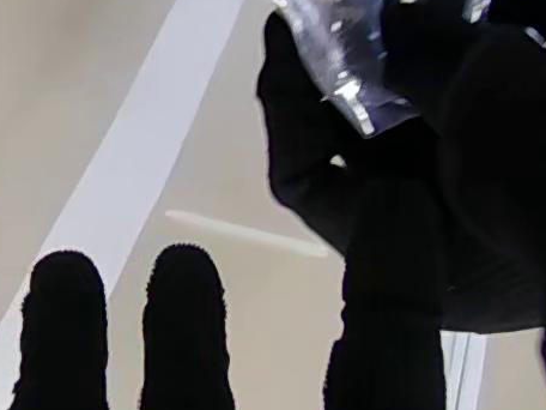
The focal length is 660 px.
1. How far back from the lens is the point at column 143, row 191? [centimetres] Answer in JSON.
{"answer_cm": 43.1}
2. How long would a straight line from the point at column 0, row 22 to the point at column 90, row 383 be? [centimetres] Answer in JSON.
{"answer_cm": 33.9}
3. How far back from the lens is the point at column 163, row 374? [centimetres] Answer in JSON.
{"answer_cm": 13.1}
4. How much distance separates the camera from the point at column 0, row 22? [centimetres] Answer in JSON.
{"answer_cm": 39.9}
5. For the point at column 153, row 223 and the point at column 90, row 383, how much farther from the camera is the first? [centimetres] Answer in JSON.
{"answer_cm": 30.2}
